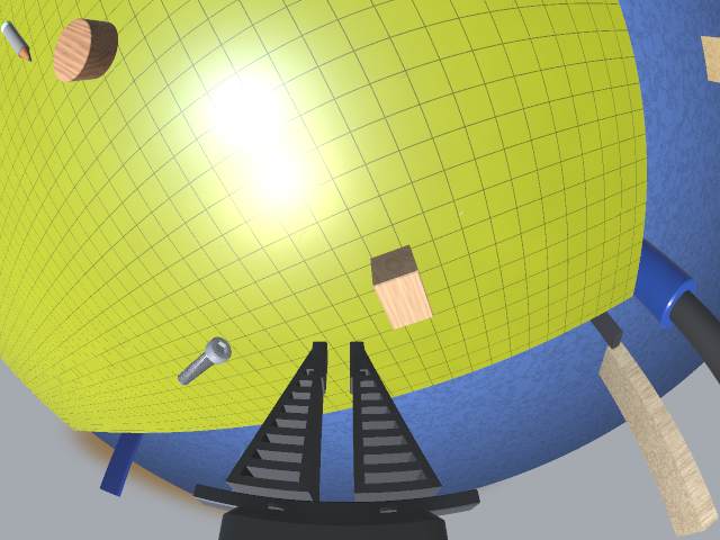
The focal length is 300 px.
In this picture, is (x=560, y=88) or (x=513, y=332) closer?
(x=560, y=88)

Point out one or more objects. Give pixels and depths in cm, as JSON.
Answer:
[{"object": "bolt", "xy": [214, 353], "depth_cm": 24.3}, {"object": "block", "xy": [401, 287], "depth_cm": 18.9}]

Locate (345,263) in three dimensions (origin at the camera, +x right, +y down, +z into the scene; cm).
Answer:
(-1.1, -0.5, 22.1)

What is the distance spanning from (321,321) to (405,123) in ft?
0.562

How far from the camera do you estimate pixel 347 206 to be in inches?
7.76

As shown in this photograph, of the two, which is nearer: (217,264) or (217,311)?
(217,264)

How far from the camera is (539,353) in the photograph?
1384 mm

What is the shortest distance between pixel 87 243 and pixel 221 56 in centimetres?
22.0

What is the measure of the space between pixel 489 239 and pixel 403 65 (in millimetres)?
139

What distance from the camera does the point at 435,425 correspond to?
1732 mm

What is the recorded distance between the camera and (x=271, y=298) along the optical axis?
0.780ft

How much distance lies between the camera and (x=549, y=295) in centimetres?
24.4

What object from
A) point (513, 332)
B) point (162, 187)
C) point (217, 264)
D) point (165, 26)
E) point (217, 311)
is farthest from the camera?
point (513, 332)

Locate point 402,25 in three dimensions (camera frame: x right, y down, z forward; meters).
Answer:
(0.025, -0.146, 0.133)

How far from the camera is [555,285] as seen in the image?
0.780 ft

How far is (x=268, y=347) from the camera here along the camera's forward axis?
10.60 inches

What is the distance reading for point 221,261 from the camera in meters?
0.218

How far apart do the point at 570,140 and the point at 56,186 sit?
448 millimetres
